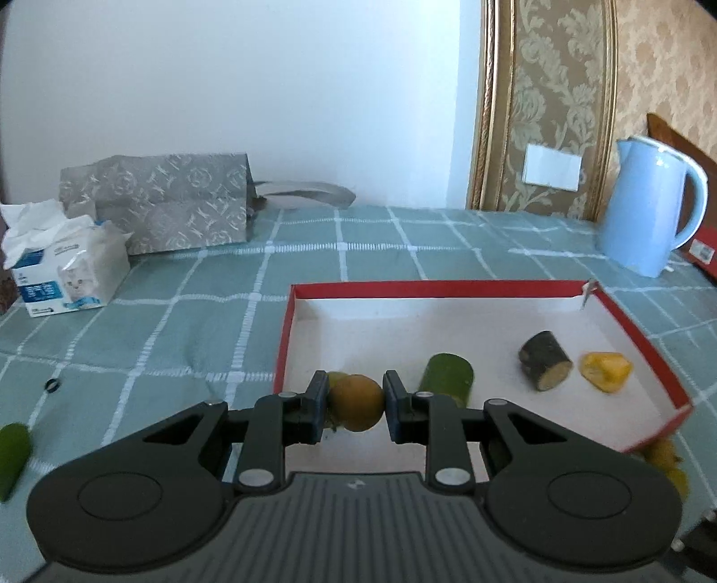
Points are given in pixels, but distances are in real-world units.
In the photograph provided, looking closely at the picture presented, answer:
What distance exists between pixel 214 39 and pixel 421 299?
0.653m

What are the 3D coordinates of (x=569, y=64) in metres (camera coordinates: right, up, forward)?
(0.476, 0.525, 0.498)

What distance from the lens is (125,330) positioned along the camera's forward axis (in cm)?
26.4

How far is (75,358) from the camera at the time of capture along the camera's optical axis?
224mm

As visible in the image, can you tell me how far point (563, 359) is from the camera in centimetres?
21.1

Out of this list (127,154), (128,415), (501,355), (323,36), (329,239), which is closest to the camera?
(128,415)

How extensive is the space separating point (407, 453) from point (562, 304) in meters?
0.244

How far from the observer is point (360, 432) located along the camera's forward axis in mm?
197

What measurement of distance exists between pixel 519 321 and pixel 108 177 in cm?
51.7

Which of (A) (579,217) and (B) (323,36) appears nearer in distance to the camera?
(B) (323,36)

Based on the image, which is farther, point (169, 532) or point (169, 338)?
point (169, 338)

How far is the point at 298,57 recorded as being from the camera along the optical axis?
0.535 metres

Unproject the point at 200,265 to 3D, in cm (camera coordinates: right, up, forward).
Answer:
(-18.7, 4.1, 37.3)

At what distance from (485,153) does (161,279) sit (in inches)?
23.92

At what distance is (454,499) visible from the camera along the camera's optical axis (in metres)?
0.053

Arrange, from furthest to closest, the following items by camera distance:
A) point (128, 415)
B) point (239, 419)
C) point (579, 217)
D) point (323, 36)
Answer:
point (579, 217) > point (323, 36) > point (128, 415) > point (239, 419)

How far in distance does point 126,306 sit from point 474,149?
2.107 ft

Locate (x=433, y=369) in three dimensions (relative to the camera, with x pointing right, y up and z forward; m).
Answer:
(0.049, -0.044, 0.206)

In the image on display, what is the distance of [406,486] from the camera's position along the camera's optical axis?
0.057 metres

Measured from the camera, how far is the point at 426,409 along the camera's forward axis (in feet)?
0.340

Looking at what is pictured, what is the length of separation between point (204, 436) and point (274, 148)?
670 millimetres

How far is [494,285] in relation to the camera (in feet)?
0.989

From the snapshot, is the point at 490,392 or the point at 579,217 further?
the point at 579,217
